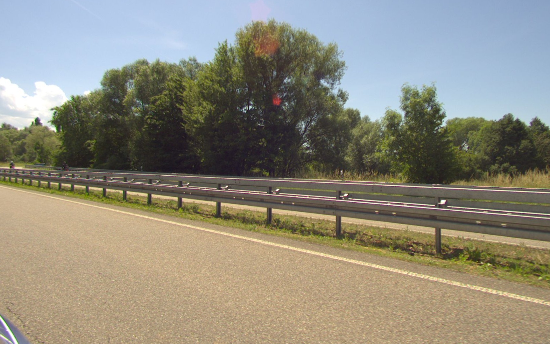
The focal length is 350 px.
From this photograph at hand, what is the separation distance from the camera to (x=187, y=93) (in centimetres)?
3738

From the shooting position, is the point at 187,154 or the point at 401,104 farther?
the point at 187,154

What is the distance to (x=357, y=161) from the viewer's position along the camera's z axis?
210 ft

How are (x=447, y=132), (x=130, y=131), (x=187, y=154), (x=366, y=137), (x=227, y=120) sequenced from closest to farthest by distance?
1. (x=447, y=132)
2. (x=227, y=120)
3. (x=187, y=154)
4. (x=130, y=131)
5. (x=366, y=137)

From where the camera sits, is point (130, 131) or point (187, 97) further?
point (130, 131)

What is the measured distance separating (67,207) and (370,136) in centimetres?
5648

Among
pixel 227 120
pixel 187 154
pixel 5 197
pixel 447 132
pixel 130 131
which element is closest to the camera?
pixel 5 197

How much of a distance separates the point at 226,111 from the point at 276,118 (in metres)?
5.34

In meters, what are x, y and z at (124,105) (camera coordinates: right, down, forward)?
(-19.16, -8.27, 44.91)

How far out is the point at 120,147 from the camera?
2141 inches

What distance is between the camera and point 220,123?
103 feet

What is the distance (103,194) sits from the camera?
16.9 m

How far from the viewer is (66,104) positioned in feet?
211

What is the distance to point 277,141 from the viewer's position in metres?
32.8

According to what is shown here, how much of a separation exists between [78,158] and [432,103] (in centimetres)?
6567

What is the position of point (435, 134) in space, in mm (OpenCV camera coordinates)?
(9445, -2150, 20209)

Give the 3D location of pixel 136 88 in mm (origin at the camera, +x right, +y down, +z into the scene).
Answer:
(-18200, -10763, 46304)

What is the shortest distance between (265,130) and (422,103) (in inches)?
636

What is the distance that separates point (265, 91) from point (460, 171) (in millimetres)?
21423

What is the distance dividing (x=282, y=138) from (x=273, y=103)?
3.58 meters

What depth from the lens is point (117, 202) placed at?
13449 mm

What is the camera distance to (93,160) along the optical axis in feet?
215

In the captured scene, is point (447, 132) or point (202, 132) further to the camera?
point (202, 132)
